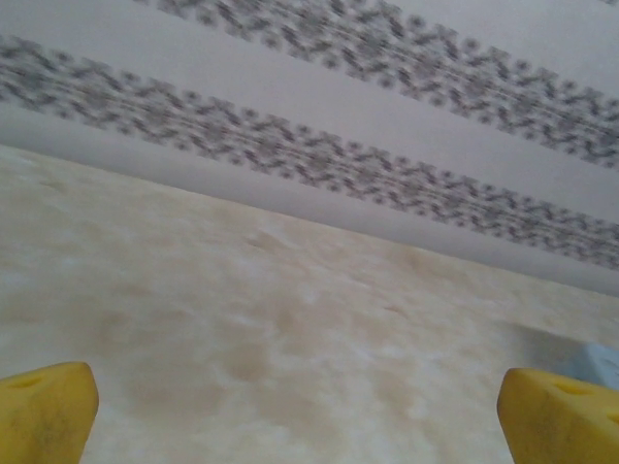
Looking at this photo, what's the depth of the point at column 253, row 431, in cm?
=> roughly 28.7 centimeters
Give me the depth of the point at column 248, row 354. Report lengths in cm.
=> roughly 33.0 centimeters
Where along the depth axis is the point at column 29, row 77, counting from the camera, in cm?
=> roughly 37.8 centimeters
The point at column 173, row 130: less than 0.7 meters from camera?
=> yes
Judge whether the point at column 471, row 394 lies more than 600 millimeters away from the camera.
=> no
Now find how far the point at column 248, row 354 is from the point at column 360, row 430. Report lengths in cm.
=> roughly 10.8 centimeters
